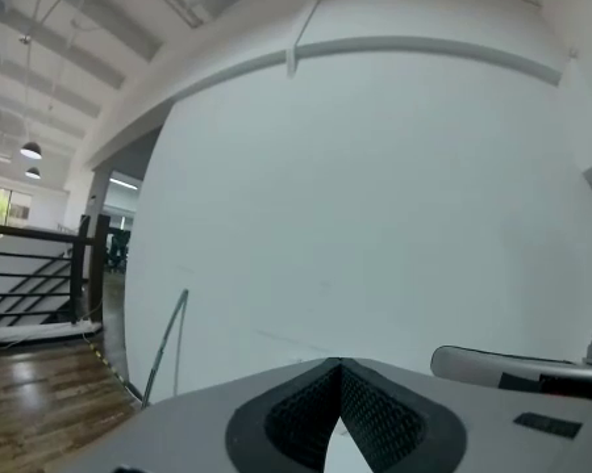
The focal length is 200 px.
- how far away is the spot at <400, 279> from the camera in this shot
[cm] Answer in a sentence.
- The spot at <400, 279> sits 46.8 centimeters from the camera.
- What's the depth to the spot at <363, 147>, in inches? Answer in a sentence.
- The spot at <363, 147> is at a depth of 23.2 inches.
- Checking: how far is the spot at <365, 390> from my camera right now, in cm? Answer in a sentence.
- In this image, the depth of the spot at <365, 390> is roughly 6.9 centimeters.
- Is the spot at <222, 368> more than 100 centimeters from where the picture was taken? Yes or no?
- no
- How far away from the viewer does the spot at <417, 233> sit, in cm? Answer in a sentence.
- The camera sees the spot at <417, 233> at a depth of 47.3 centimeters.
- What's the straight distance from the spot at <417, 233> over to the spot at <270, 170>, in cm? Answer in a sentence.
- The Euclidean distance from the spot at <417, 233> to the spot at <270, 170> measures 53.7 centimeters.
